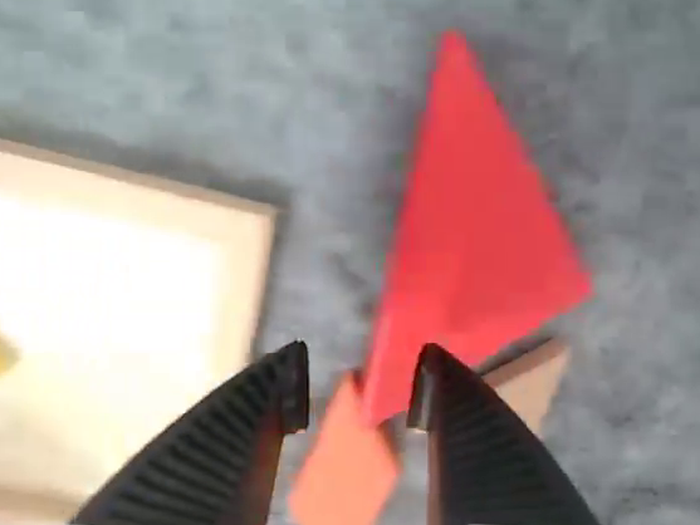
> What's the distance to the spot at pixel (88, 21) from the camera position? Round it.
Close to 12 cm.
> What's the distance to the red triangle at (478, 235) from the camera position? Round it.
Close to 13 cm.
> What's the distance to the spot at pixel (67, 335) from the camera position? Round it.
Close to 15 cm.
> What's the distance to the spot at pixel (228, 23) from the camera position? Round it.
Close to 12 cm.
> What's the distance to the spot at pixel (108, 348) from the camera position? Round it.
Close to 15 cm.
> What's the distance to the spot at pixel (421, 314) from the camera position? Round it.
Close to 14 cm.
